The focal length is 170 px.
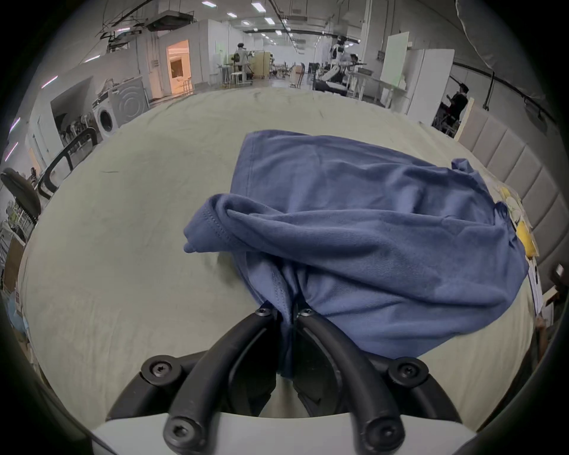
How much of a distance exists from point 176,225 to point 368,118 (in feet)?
1.647

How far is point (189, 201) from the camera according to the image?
0.138m

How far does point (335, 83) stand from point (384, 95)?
1541 millimetres

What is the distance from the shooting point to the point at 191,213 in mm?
130

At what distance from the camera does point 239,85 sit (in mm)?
3672

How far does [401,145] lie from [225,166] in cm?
34.5

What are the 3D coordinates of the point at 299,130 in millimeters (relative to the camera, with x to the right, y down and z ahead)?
(24, -158, 243)

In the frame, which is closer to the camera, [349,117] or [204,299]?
[204,299]

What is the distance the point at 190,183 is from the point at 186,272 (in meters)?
0.097

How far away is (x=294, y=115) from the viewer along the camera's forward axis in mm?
302

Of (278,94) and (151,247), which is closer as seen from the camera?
(151,247)

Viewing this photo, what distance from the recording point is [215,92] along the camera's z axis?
564mm

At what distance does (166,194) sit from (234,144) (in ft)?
0.369

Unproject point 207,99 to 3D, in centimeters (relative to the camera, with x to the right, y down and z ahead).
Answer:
(-27.9, -46.2, 45.0)

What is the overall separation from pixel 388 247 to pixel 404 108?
397.8 cm

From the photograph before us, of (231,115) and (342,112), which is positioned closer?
(231,115)

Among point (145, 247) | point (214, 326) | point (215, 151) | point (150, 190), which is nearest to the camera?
point (214, 326)

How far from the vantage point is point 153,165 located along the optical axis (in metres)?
0.178

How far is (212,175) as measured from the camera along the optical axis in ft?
0.529

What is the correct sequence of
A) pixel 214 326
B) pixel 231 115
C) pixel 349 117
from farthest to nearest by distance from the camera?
pixel 349 117
pixel 231 115
pixel 214 326

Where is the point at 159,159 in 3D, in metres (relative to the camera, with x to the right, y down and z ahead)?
(-0.181, -0.099, 0.187)

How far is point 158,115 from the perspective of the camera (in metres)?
0.387

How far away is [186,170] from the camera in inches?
6.60
